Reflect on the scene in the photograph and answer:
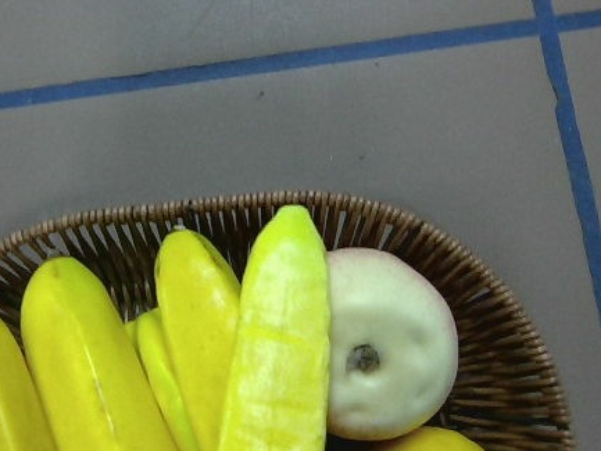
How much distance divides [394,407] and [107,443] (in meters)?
0.108

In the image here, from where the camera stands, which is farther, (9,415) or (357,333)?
(357,333)

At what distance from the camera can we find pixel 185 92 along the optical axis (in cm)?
34.8

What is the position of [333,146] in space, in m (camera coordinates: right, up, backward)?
(0.018, 0.043, -0.345)

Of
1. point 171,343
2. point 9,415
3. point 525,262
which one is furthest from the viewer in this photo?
point 525,262

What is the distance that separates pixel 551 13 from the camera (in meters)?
0.355

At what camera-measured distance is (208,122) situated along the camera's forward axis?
1.134 ft

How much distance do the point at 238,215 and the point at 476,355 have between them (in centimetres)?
12.9

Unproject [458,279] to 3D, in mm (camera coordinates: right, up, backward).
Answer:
(72, -24, -301)

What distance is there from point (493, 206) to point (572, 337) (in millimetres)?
75

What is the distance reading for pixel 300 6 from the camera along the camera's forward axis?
0.354 m

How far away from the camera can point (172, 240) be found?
0.271 m

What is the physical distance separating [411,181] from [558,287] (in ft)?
0.296

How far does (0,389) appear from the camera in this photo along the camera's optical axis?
8.89 inches

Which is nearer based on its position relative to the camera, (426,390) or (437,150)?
(426,390)

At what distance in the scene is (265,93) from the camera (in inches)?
13.70

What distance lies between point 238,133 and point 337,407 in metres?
0.158

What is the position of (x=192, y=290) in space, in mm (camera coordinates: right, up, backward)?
(-43, -26, -255)

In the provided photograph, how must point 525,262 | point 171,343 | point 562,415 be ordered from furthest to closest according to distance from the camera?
point 525,262 → point 562,415 → point 171,343

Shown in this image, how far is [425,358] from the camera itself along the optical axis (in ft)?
0.833

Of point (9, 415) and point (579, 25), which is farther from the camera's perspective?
point (579, 25)

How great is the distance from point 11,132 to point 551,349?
0.306 metres

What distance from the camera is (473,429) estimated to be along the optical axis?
313mm
